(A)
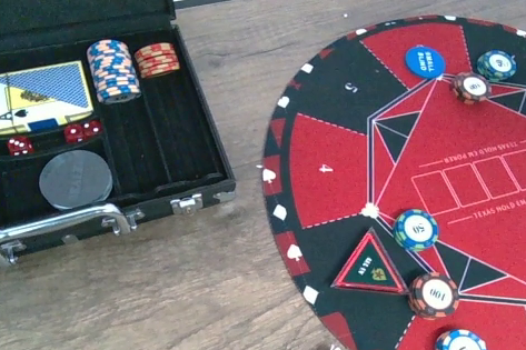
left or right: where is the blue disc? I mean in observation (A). Right.
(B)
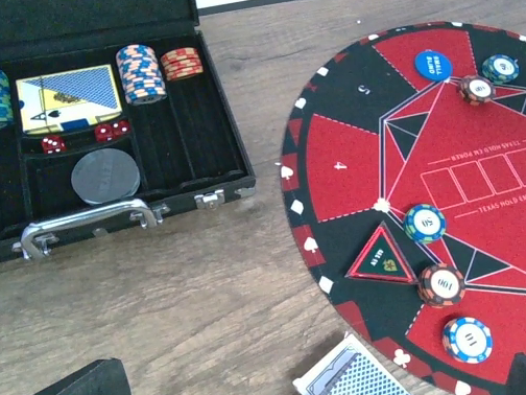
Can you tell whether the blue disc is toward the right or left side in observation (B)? Right.
